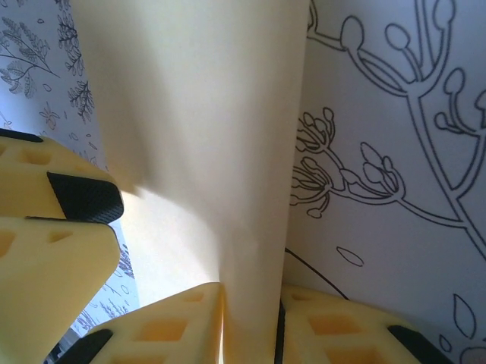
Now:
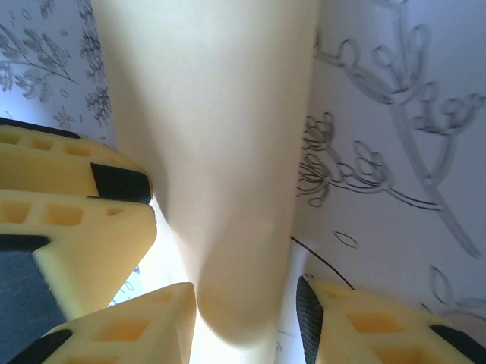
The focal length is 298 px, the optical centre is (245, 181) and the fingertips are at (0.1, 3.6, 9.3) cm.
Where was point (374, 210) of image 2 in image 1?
[384, 225]
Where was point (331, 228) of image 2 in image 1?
[333, 243]
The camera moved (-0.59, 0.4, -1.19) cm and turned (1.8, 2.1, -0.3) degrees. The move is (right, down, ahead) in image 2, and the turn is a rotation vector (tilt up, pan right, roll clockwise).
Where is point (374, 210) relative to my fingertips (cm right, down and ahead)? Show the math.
Match in image 1: (384, 225)
Lens distortion: small
Corrected for the turn = (384, 225) rotated by (-1.8, -2.1, 0.3) degrees = (371, 235)
Parallax in y = 235 - 210 = 25 px
Pixels from centre = 235 - 181 = 54 px
Depth = (focal length × move down - pixels from centre × move ahead) / parallax = (298 × 0.4 - 54 × (-1.19)) / 25 = (119.2 - (-64.26)) / 25 = 183.46 / 25 = 7.3 cm
Right of the camera = (x - centre x) × depth / focal length = (374 - 245) × 7.3 / 298 = 3.2 cm
Down from the camera = (y - centre y) × depth / focal length = (210 - 181) × 7.3 / 298 = 0.7 cm
Offset = (right, down, depth) - fingertips = (3.2, 0.7, 7.3) - (0.1, 3.6, 9.3) = (3.1, -2.9, -2.0) cm
Is that point where the fingertips would close? no
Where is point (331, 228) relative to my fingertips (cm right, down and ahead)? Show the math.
Match in image 1: (333, 243)
Lens distortion: small
Corrected for the turn = (333, 243) rotated by (-1.8, -2.1, 0.3) degrees = (321, 253)
Parallax in y = 253 - 228 = 25 px
Pixels from centre = 253 - 181 = 72 px
Depth = (focal length × move down - pixels from centre × move ahead) / parallax = (298 × 0.4 - 72 × (-1.19)) / 25 = (119.2 - (-85.68)) / 25 = 204.88 / 25 = 8.2 cm
Right of the camera = (x - centre x) × depth / focal length = (331 - 245) × 8.2 / 298 = 2.4 cm
Down from the camera = (y - centre y) × depth / focal length = (228 - 181) × 8.2 / 298 = 1.3 cm
Offset = (right, down, depth) - fingertips = (2.4, 1.3, 8.2) - (0.1, 3.6, 9.3) = (2.3, -2.3, -1.1) cm
Is that point where the fingertips would close? no
